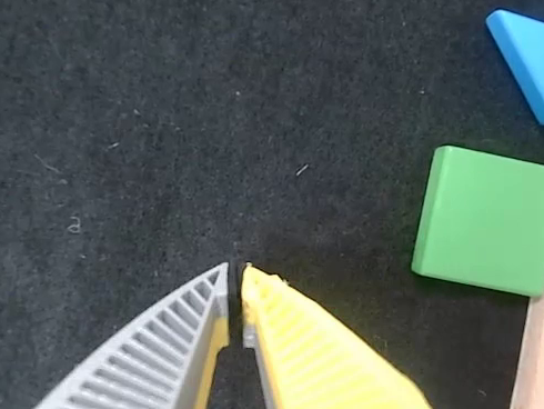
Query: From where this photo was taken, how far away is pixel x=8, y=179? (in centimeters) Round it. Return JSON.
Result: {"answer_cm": 14}
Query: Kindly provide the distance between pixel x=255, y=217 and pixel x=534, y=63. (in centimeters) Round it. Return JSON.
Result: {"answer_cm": 9}
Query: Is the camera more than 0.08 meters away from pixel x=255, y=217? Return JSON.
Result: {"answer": true}
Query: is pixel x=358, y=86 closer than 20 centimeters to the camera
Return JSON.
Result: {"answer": true}
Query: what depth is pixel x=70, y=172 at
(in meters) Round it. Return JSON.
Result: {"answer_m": 0.14}
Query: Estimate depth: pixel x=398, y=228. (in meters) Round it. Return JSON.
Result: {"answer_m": 0.14}
